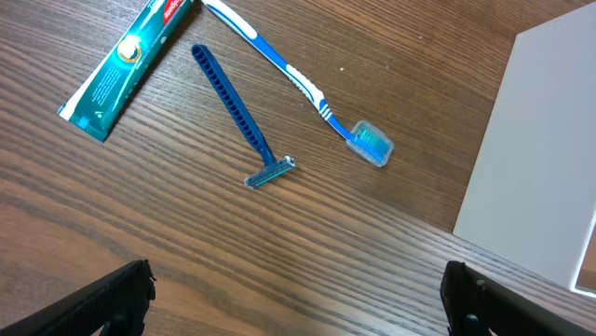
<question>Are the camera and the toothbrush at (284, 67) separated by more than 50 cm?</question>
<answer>No.</answer>
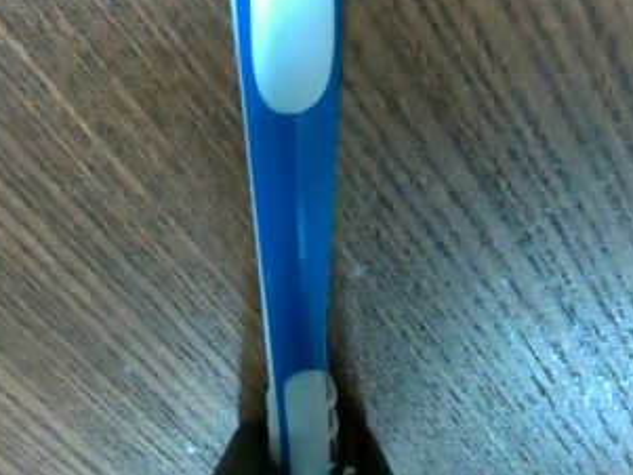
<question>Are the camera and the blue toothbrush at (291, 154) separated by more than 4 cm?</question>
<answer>Yes.</answer>
